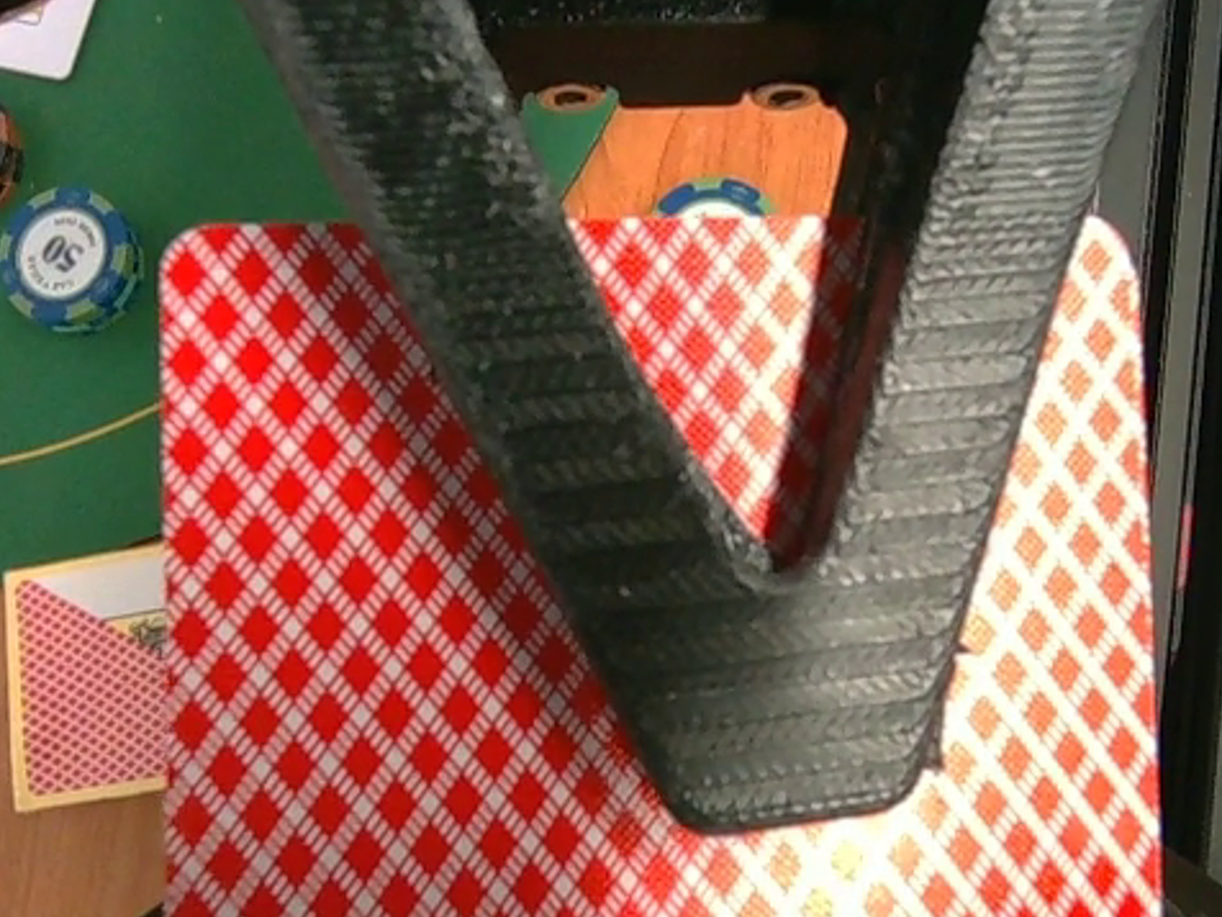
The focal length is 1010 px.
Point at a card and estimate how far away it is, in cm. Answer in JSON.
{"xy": [83, 617], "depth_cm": 26.7}
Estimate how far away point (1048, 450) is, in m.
0.066
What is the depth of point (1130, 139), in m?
0.283
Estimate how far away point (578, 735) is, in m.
0.062
